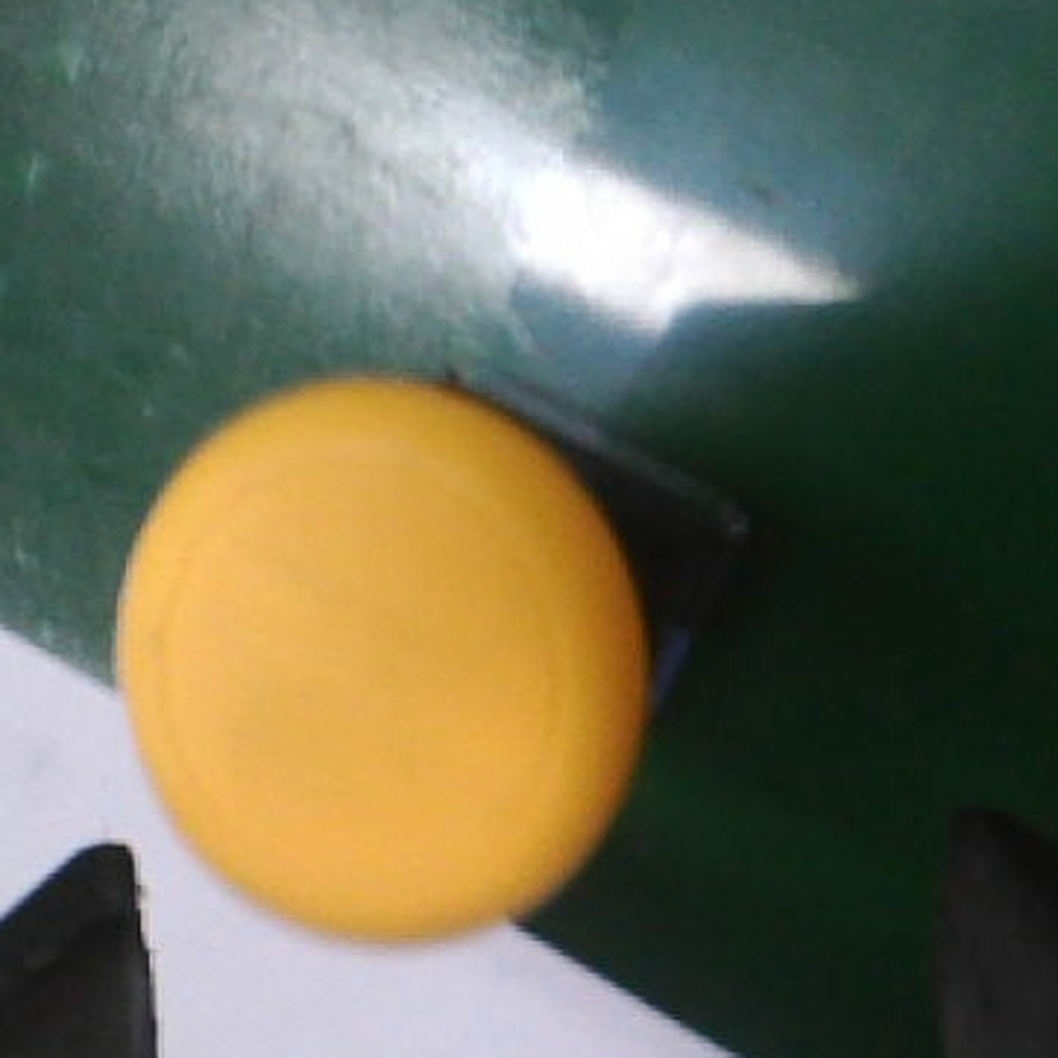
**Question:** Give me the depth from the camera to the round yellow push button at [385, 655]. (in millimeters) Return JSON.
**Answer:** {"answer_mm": 111}

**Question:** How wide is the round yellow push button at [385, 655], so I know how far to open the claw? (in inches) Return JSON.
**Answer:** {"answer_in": 1.6}

